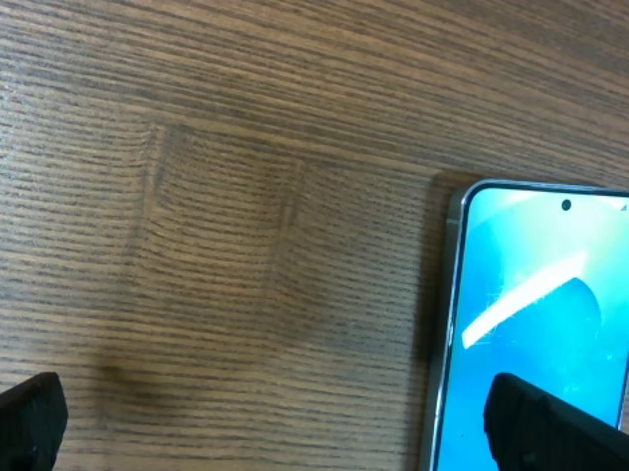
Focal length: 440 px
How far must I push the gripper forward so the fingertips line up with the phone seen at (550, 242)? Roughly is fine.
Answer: 2 inches
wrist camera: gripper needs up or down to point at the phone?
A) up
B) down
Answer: A
